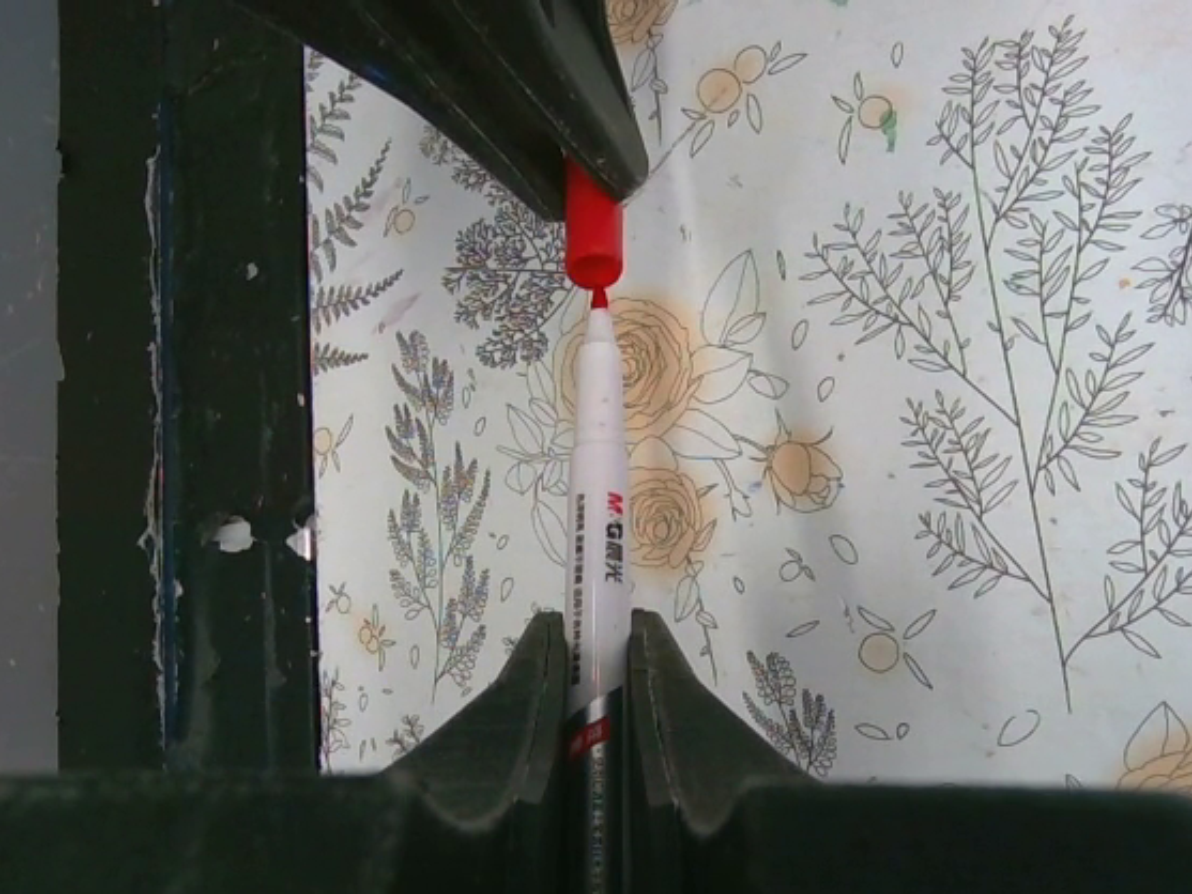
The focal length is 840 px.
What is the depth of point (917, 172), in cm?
20.1
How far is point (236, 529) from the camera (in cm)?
28.2
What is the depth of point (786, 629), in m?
0.207
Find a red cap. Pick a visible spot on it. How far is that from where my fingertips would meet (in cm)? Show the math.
Where the fingertips would meet: pixel (602, 631), depth ≈ 14.9 cm
Red cap: pixel (593, 214), depth ≈ 15.5 cm
Ahead = object depth - fingertip depth = 15.5 - 14.9 = 0.6 cm
Right of the fingertips ≈ -0.2 cm
Down from the fingertips ≈ -7.6 cm
Straight-line distance = √(ahead² + right² + down²) = √(0.6² + (-0.2)² + (-7.6)²) = 7.6 cm
